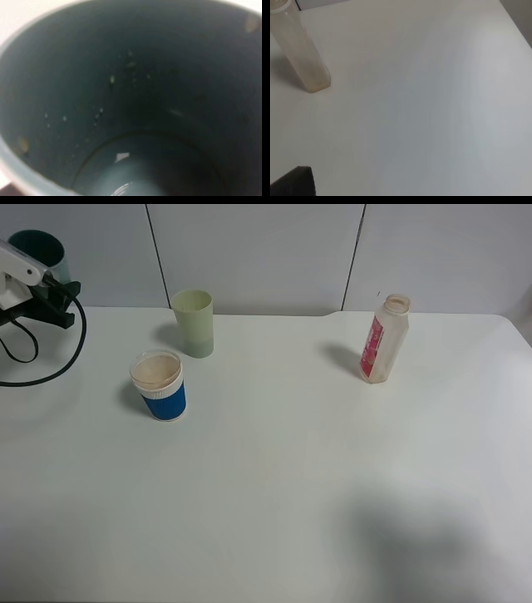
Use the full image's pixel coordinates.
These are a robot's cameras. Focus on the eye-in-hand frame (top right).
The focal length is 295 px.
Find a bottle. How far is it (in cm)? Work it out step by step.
Location: (299, 54)
Endpoints: (282, 51), (310, 38)
Apparent size = √((310 - 282)² + (51 - 38)²) = 31 px
Physical size ≈ 4.3 cm
Depth = focal length × physical size / apparent size = 295 × 4.3 / 31 = 40.9 cm
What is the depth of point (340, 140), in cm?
41.7
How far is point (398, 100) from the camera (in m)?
0.455
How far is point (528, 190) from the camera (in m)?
0.348
